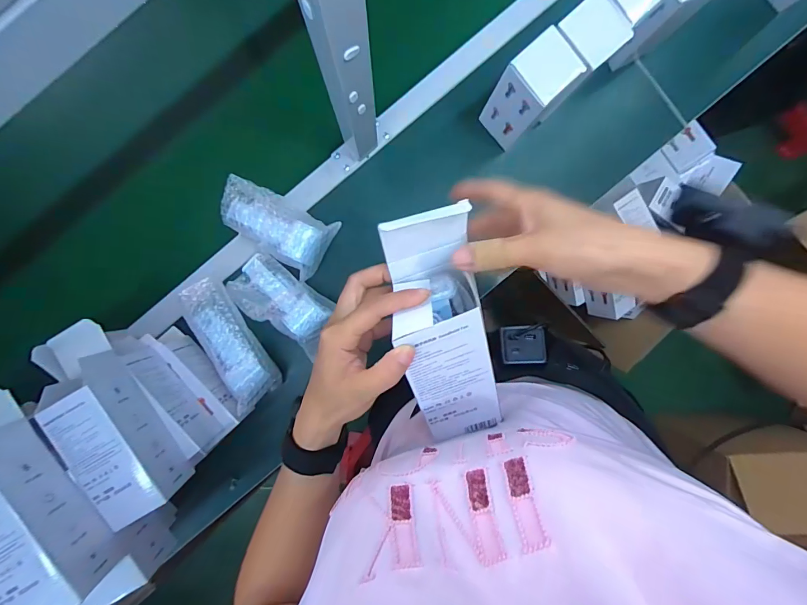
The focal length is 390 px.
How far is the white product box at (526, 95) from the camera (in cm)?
56.7
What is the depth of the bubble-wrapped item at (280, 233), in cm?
61.5
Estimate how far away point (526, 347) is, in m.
0.47
